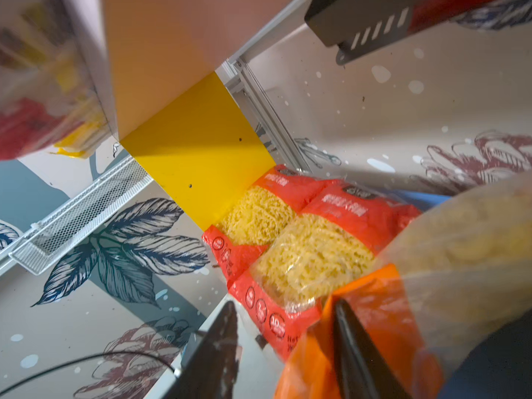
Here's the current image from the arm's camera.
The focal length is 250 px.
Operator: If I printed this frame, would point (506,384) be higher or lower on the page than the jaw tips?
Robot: Lower.
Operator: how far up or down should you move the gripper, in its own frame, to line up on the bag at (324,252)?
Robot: 10.1 cm down.
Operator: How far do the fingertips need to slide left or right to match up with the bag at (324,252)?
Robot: 4.1 cm to the right.
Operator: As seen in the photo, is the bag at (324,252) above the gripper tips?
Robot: Yes.
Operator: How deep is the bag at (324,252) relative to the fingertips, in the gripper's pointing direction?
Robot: 14.2 cm.
